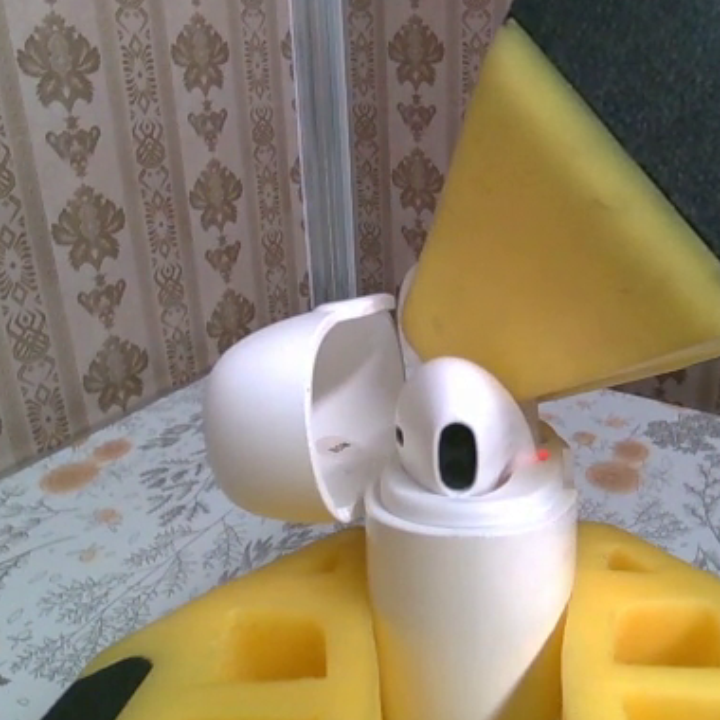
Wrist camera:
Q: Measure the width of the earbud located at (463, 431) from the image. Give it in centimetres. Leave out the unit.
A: 1.2
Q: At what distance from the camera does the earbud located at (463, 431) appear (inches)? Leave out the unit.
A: 2.6
